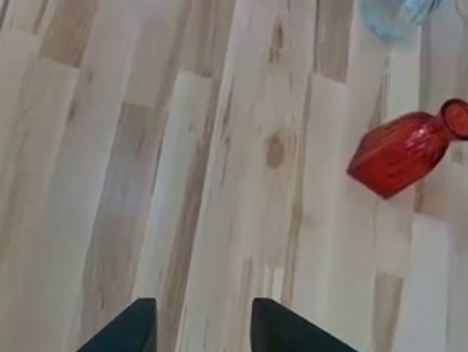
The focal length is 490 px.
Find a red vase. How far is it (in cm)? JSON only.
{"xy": [402, 147], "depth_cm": 43.5}
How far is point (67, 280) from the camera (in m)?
0.399
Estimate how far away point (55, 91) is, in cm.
43.2
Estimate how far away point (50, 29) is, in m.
0.444
